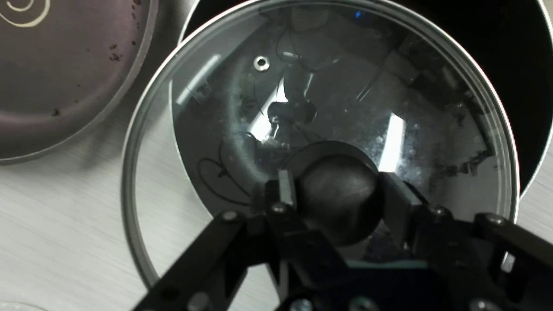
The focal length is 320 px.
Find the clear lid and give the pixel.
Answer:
(328, 90)

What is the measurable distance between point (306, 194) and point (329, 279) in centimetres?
7.4

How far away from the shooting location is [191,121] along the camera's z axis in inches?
9.01

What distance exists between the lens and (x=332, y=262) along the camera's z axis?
0.090m

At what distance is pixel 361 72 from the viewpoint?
218 millimetres

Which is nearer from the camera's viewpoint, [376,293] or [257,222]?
[376,293]

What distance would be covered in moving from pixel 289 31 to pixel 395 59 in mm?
75

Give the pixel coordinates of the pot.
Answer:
(513,64)

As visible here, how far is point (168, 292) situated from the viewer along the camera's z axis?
85 millimetres

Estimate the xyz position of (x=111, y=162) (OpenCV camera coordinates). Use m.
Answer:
(-0.170, 0.006, 0.323)

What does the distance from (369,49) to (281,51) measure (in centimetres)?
6.0

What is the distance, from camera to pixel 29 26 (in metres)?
0.307

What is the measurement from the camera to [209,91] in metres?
0.223

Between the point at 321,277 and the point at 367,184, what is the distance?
0.266 feet

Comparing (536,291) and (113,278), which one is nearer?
(536,291)

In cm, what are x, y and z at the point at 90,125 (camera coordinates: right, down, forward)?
(-15.5, -2.6, 26.3)

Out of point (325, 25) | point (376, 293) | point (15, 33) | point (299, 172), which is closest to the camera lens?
point (376, 293)

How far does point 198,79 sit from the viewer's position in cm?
21.9

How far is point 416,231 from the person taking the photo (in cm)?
11.5
